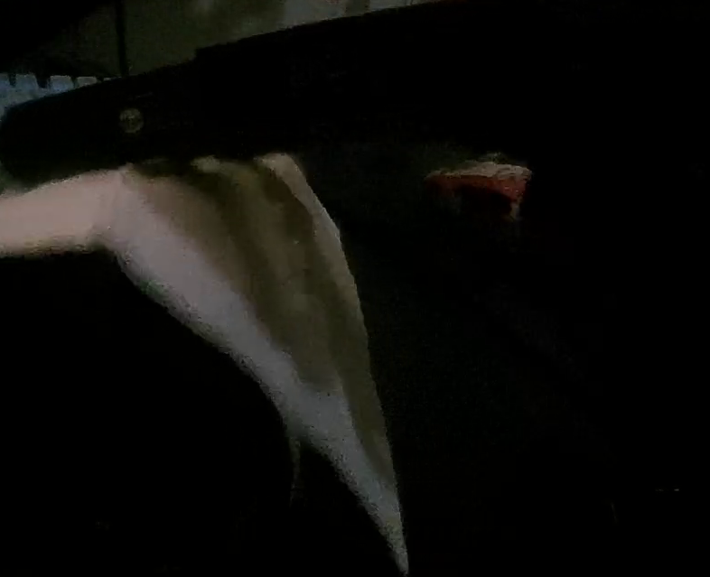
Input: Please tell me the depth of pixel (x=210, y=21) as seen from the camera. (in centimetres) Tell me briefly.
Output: From the viewpoint of this photo, pixel (x=210, y=21) is 64.4 cm away.
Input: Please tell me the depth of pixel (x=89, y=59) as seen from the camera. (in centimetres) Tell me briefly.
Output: From the viewpoint of this photo, pixel (x=89, y=59) is 59.1 cm away.
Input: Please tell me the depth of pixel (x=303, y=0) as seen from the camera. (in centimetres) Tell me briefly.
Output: From the viewpoint of this photo, pixel (x=303, y=0) is 69.1 cm away.
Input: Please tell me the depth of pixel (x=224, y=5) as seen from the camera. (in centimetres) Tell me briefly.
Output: From the viewpoint of this photo, pixel (x=224, y=5) is 64.4 cm away.
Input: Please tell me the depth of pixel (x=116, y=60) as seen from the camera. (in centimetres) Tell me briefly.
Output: From the viewpoint of this photo, pixel (x=116, y=60) is 60.4 cm away.
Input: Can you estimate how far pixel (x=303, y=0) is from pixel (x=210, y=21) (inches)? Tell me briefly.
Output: The direct distance between pixel (x=210, y=21) and pixel (x=303, y=0) works out to 4.4 in.
